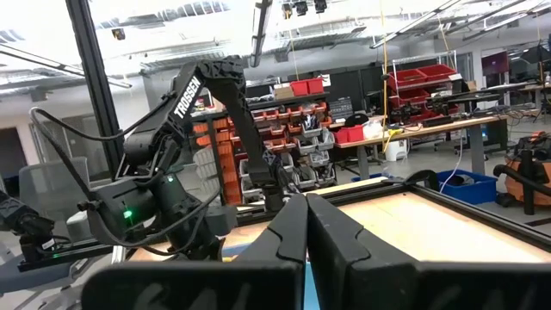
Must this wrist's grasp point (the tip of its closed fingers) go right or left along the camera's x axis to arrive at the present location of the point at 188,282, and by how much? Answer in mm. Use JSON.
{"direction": "left", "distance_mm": 21}

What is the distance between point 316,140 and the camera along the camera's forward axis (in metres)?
2.25

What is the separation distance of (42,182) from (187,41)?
343.3 centimetres

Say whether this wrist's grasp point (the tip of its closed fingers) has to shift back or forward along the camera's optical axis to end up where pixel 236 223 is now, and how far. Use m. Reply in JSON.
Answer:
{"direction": "forward", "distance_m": 0.327}

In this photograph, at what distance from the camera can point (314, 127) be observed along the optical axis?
225.4cm

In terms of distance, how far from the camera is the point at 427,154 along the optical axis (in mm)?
4052

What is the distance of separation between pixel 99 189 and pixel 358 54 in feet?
17.13

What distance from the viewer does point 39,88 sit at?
452.4 cm

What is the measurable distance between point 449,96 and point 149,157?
12.840 ft

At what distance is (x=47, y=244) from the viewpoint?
2.260ft

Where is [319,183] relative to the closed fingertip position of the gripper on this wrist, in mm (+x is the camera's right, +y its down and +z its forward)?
(347, 211, 2199)

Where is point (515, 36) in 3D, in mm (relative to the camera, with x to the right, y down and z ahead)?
(4203, -2108, 4831)

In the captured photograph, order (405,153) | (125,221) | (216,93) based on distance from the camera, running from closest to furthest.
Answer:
(125,221) < (216,93) < (405,153)

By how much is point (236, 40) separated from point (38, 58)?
2.81 meters

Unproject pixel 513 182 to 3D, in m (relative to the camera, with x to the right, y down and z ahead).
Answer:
(1.912, 0.209, 2.211)

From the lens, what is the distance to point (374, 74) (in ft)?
15.47

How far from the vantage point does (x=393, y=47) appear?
4958 mm

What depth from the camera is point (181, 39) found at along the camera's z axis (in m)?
4.37

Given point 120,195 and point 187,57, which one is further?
point 187,57

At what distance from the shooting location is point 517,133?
144.75 inches

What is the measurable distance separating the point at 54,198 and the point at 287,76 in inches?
152.93

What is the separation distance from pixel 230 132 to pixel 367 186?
185.5 cm

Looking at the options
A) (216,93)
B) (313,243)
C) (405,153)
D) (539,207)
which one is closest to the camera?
(313,243)

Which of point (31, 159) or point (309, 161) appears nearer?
point (309, 161)

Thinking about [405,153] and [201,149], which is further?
[405,153]

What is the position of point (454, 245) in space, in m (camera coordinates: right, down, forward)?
(0.298, 0.150, 0.461)

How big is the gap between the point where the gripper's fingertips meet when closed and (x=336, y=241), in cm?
4.3
